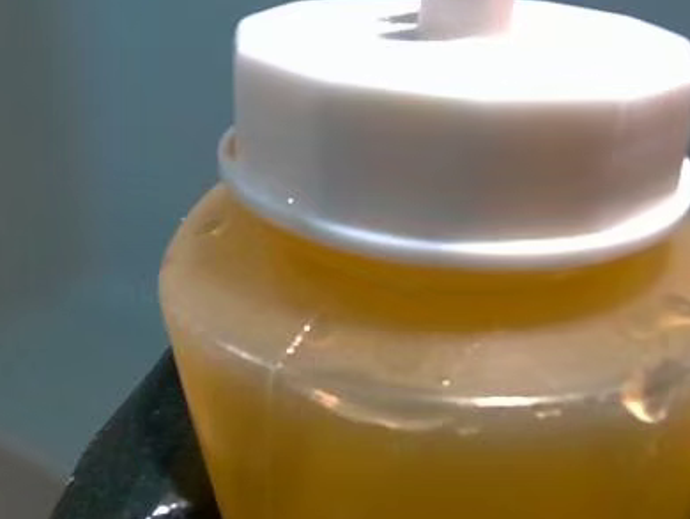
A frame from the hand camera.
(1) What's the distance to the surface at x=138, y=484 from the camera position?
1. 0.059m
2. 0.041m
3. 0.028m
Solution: 1
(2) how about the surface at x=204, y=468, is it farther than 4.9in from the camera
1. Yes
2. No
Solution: 2
